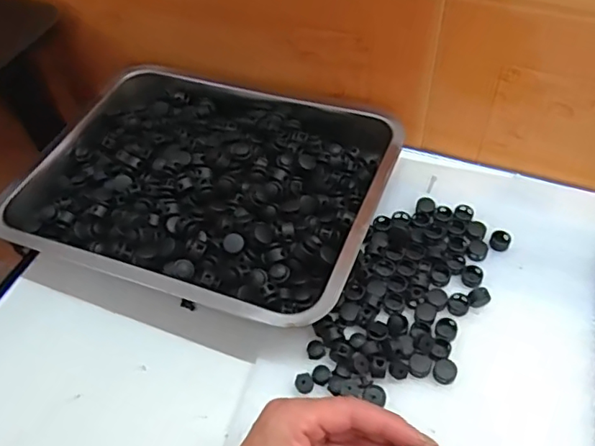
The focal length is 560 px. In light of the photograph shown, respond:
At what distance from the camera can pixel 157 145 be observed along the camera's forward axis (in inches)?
20.99

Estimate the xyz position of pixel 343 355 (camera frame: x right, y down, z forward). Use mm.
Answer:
(34, 98, 411)

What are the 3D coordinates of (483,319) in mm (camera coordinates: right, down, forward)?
(147, 76, 435)

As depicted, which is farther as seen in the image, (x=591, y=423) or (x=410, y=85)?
(x=410, y=85)

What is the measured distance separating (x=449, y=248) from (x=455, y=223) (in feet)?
0.100

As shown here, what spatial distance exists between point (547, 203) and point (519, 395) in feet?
0.618

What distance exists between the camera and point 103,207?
492mm

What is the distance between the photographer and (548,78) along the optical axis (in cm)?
46.0

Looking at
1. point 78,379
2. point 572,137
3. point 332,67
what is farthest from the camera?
point 332,67

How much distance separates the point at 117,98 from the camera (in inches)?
23.09

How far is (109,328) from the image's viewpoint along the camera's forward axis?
45.9 centimetres

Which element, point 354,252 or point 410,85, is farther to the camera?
point 410,85

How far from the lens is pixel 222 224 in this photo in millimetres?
458

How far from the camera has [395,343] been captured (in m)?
0.413

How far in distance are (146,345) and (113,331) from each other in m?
0.031

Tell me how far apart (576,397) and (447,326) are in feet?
0.337

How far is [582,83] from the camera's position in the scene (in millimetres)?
455

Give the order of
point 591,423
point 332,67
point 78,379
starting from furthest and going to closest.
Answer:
1. point 332,67
2. point 78,379
3. point 591,423

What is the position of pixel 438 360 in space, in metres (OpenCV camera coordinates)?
(0.104, 0.102, 0.408)

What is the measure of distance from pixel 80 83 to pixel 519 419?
596mm

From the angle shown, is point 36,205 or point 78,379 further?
point 36,205

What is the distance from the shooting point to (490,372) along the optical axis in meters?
0.407

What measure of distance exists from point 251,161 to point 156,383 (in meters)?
0.201
